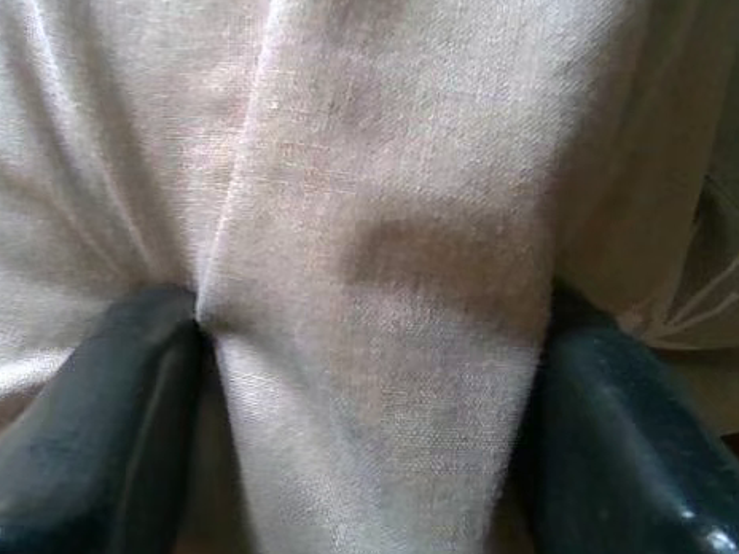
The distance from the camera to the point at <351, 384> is 7.1cm.
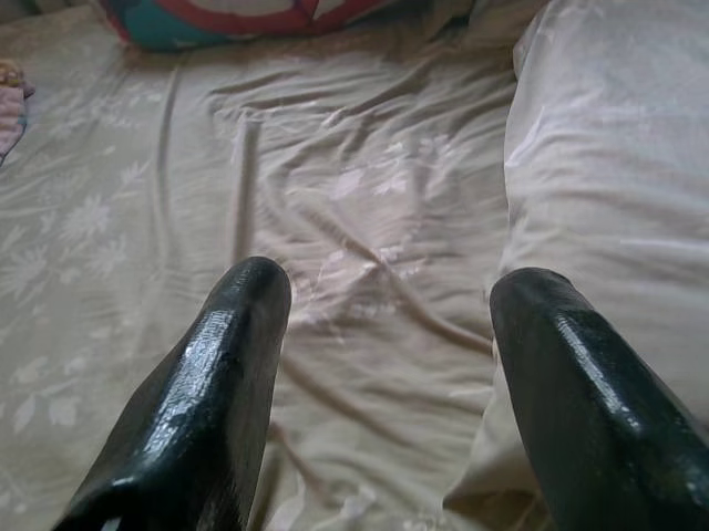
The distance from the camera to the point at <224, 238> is 56.4cm.
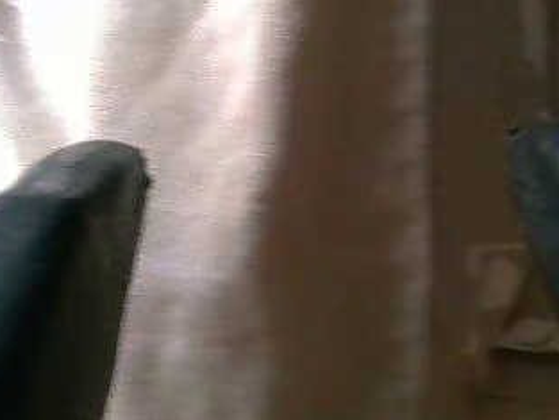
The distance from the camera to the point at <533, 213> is 9.1cm.
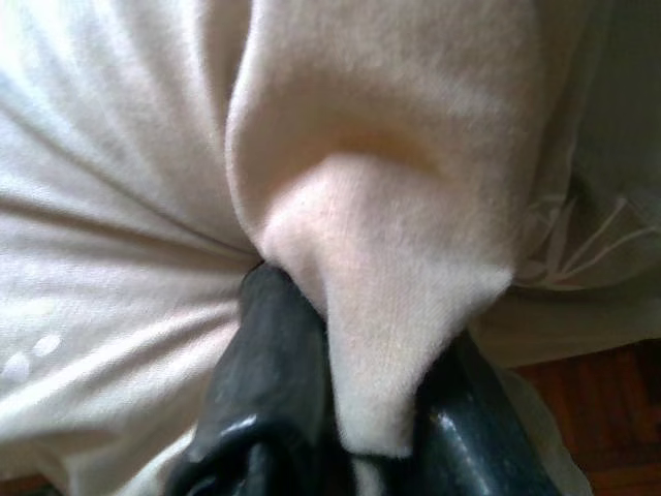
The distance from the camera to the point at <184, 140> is 7.1cm.
